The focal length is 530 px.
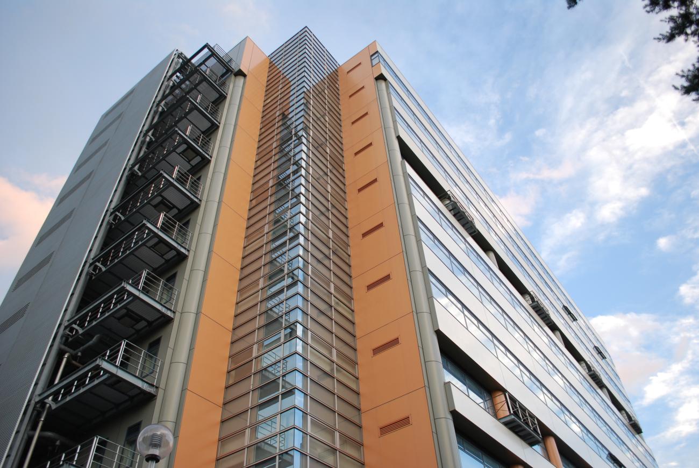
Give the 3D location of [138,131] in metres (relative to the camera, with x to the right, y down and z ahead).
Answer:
(-13.06, -6.36, 32.81)

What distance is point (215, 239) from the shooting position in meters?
25.5

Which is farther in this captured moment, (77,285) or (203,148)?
(203,148)

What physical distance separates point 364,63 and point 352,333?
2363 cm

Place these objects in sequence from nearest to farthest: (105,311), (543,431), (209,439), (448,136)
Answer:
1. (209,439)
2. (105,311)
3. (543,431)
4. (448,136)

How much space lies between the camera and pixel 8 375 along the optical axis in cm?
2194

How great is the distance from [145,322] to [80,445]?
5.85 metres

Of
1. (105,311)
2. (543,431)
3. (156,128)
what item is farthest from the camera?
(156,128)

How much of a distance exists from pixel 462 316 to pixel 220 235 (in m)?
12.5

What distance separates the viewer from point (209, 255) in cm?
2475

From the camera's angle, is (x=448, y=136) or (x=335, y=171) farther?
(x=448, y=136)

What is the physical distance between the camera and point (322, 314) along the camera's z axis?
23031mm

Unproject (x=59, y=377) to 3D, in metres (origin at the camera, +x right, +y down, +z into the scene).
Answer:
(-11.67, 5.78, 21.31)

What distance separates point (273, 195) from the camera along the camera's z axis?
2861 centimetres

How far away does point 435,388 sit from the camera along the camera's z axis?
2003 cm

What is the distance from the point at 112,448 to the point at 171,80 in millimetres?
26252

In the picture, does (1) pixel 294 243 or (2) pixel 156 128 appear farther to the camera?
(2) pixel 156 128

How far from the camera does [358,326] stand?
24422 mm

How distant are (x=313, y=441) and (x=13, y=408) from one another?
37.4 feet

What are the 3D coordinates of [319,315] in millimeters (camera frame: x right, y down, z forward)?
(-1311, 3515, 22812)

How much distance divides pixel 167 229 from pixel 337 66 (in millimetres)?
22337

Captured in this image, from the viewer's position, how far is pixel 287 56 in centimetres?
4200

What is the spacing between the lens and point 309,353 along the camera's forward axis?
68.6ft
